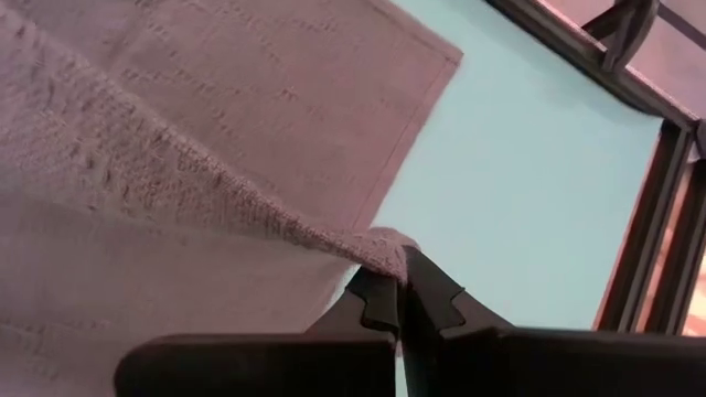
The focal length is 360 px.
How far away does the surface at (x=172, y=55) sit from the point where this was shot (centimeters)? 27.5cm
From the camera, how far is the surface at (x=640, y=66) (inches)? 14.5in
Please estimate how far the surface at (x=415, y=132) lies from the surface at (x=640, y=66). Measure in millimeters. 262mm
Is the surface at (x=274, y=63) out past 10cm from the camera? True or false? true
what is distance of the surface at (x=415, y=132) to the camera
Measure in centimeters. 31.3cm
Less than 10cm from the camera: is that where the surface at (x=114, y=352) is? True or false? false
